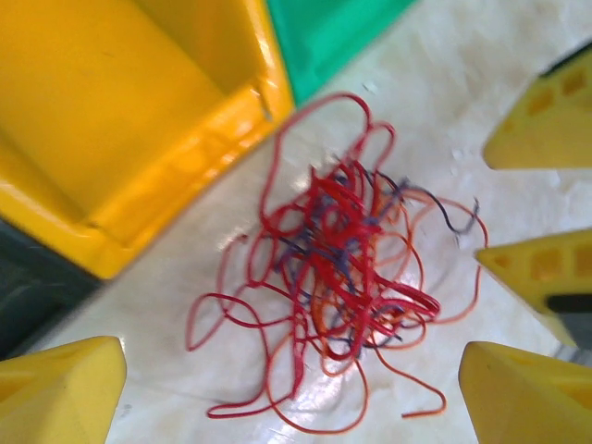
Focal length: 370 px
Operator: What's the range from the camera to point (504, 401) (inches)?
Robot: 3.0 in
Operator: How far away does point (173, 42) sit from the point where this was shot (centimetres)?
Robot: 19.8 cm
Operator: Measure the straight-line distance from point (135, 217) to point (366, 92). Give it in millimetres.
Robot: 160 mm
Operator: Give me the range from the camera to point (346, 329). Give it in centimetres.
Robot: 19.1 cm
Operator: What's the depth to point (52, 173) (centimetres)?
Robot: 17.5 cm
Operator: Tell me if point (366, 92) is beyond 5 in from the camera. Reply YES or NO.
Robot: YES
